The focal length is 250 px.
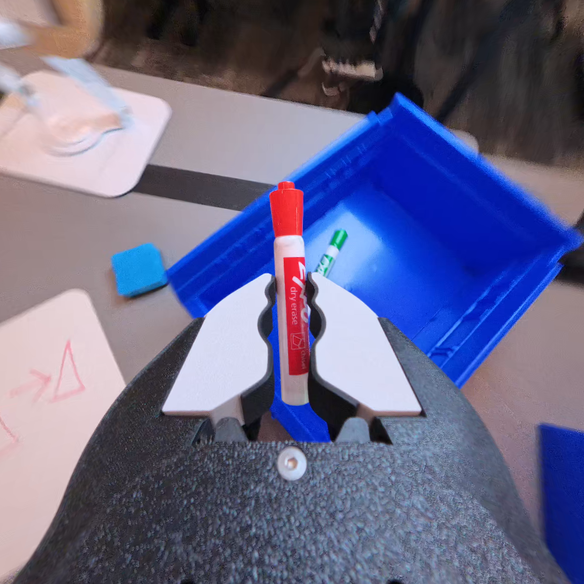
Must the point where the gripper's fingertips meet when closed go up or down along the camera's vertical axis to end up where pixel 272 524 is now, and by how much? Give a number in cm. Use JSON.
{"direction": "down", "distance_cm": 4.8}

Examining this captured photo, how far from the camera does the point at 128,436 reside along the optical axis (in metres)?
0.058

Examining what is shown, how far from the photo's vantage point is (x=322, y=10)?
1417 mm

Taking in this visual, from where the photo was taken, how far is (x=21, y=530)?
23.6 centimetres

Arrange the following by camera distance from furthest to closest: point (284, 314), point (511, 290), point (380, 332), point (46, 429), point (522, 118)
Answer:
point (522, 118) → point (46, 429) → point (511, 290) → point (284, 314) → point (380, 332)

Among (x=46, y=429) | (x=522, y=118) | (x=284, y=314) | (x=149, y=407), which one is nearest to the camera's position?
(x=149, y=407)

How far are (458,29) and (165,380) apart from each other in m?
2.309

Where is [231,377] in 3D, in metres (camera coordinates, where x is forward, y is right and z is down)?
(0.072, -0.018, 0.025)

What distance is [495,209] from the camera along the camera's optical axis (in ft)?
0.787

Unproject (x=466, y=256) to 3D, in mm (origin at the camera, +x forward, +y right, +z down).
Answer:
(300, 214, -43)

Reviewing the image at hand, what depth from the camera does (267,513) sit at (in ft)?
0.141

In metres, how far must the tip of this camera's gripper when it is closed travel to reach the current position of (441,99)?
1.739

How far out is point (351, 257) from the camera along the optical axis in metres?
0.306

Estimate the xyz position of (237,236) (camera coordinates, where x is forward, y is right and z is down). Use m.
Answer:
(0.222, -0.050, -0.051)

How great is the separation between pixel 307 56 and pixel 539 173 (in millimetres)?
1493

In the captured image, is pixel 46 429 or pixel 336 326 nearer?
pixel 336 326

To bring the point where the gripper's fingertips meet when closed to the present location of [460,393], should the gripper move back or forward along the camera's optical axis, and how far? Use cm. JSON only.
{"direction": "back", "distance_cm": 7.7}

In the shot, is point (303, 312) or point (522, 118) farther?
point (522, 118)

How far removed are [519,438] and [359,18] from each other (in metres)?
1.914

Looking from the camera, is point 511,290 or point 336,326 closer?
point 336,326

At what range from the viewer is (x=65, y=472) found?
247 mm

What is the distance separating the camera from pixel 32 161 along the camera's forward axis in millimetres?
327

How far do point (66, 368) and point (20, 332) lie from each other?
0.233 ft

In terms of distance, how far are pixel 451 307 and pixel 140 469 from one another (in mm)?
306

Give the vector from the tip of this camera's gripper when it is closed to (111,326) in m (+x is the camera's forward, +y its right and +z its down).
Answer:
(0.138, -0.208, 0.048)

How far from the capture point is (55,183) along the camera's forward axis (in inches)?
12.65

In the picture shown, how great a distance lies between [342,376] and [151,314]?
280 mm
